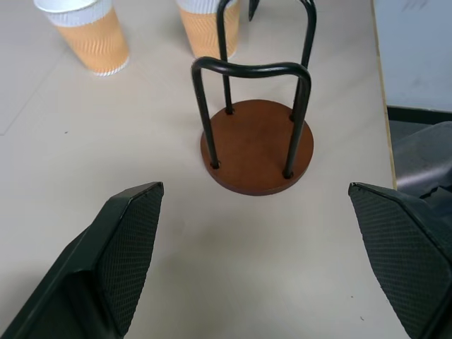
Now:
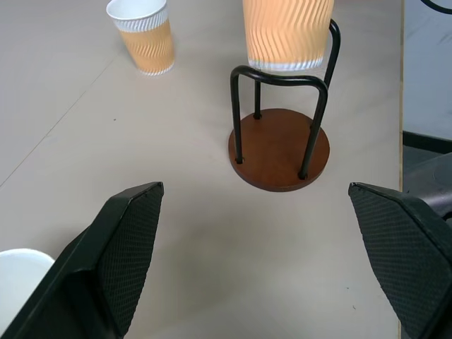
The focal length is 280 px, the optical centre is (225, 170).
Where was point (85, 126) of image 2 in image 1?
[31, 143]
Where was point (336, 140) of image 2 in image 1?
[319, 128]
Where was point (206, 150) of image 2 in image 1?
[176, 156]
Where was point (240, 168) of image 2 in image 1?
[217, 173]
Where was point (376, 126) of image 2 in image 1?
[359, 108]
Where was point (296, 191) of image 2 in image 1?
[283, 192]
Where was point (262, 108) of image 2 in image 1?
[234, 101]
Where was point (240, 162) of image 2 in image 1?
[216, 167]
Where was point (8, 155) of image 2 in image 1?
out of view
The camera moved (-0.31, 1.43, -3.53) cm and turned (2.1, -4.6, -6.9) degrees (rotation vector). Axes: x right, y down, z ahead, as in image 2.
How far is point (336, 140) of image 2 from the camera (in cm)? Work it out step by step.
Match in image 1: (319, 128)
Lens distortion: small
Corrected for the turn = (319, 128) rotated by (-2.1, 4.6, 6.9) degrees = (348, 151)
Disparity in x = 348 - 336 = 12 px
Pixels from centre = 348 - 225 = 123 px
Depth = (focal length * move right - pixels from centre * move ahead) / disparity = (280 * (-0.31) - 123 * (-3.53)) / 12 = (-86.8 - (-434.19)) / 12 = 347.39 / 12 = 28.9 cm
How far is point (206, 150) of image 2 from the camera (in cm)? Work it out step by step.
Match in image 1: (176, 156)
Lens distortion: small
Corrected for the turn = (176, 156) rotated by (-2.1, 4.6, 6.9) degrees = (200, 162)
Disparity in y = 162 - 150 = 12 px
Pixels from centre = 162 - 170 = -8 px
Depth = (focal length * move down - pixels from centre * move ahead) / disparity = (280 * 1.43 - (-8) * (-3.53)) / 12 = (400.4 - 28.24) / 12 = 372.16 / 12 = 31.0 cm
